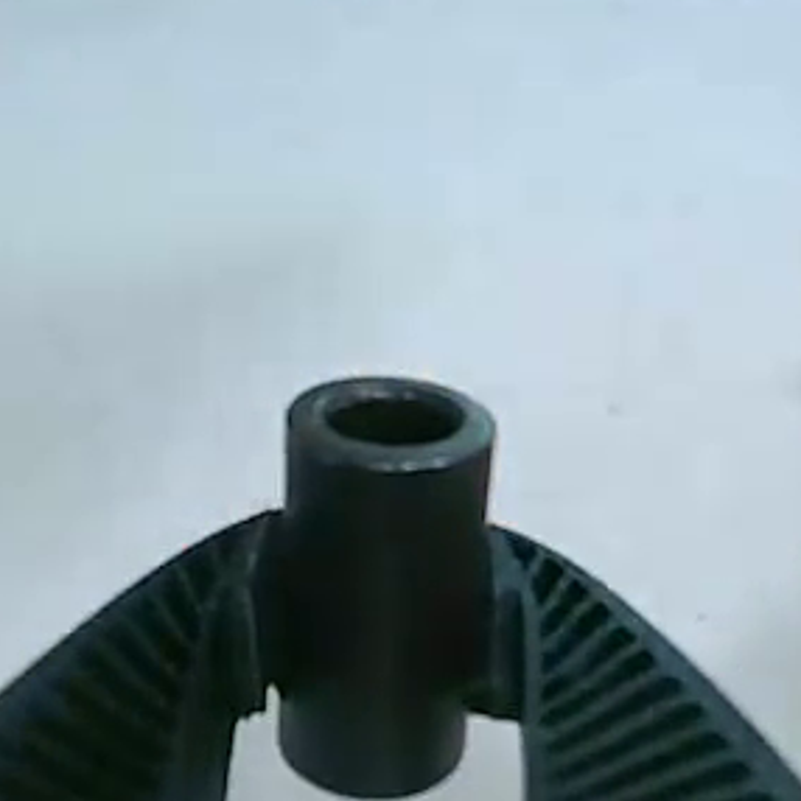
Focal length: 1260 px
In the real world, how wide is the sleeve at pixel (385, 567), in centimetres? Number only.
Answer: 1.9
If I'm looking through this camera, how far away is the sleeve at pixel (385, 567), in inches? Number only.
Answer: 4.3
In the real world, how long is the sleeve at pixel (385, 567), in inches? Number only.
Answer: 1.5
